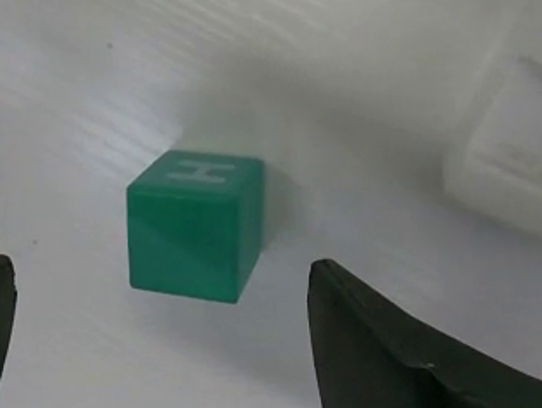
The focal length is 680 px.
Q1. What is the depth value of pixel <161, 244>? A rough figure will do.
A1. 17 cm

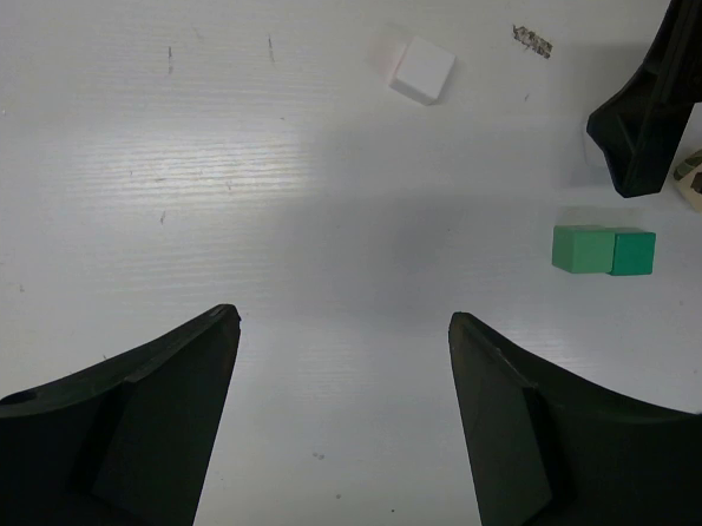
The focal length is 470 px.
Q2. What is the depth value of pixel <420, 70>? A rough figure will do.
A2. 28 cm

